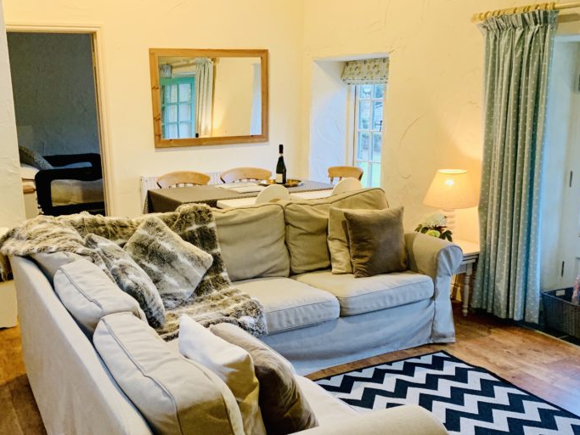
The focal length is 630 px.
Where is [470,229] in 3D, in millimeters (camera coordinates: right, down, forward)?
(1335, 97, 4783)

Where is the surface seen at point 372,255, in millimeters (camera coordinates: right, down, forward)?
(478, 223, 3704)

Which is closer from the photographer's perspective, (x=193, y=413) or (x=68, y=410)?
(x=193, y=413)

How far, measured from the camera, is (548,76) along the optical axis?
3.96 meters

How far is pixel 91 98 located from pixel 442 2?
5.15 metres

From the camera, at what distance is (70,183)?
6772 millimetres

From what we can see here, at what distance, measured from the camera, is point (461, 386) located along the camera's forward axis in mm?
3320

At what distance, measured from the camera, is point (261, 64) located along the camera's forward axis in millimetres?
6382

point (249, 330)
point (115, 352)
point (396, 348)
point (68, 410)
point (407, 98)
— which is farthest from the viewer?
point (407, 98)

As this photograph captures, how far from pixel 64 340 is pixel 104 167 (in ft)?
13.1

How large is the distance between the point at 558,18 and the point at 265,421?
3.31 meters

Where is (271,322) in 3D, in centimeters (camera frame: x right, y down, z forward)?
(-10, 54, 319)

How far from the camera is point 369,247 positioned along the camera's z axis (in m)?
3.71

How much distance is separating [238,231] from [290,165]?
3.23m

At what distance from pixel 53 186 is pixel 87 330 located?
4975 mm

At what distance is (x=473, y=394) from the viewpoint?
324 centimetres

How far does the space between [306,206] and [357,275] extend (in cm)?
56

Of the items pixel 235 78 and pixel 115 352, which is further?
pixel 235 78

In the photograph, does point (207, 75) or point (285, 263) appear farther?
point (207, 75)

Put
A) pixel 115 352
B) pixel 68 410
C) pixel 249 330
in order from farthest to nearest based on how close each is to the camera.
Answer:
pixel 249 330 > pixel 68 410 > pixel 115 352

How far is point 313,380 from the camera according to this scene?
337 centimetres

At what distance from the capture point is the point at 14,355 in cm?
370

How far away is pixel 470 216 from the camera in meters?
4.75
